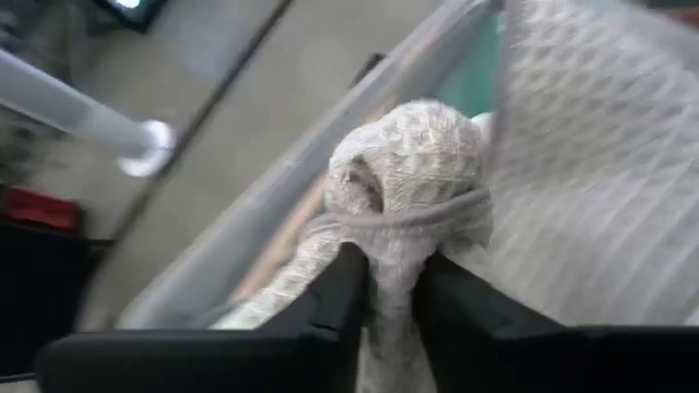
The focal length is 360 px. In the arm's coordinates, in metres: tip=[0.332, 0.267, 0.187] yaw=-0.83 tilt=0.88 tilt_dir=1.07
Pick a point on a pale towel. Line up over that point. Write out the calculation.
Pale towel: at (399, 257)
Going straight down, the gripper lands at: (385, 261)
Offset right in the picture ≈ 0.009 m
Offset up in the picture ≈ -0.005 m
Picture right, in the arm's axes = (cos(yaw), sin(yaw)) = (cos(-0.83), sin(-0.83)) = (0.675, -0.738)
Picture up, in the arm's axes = (-sin(yaw), cos(yaw)) = (0.738, 0.675)
Move = offset right · picture right + offset up · picture up = 0.009 · (0.675, -0.738) + (-0.005) · (0.738, 0.675) = (0.002, -0.010) m
New position = tip + move = (0.332, 0.267) + (0.002, -0.010) = (0.334, 0.257) m
Distance to move = √(0.002² + (-0.010)²) = 0.010 m
Lined up before moving (within 0.02 m)? 0.010 < 0.02, so yes
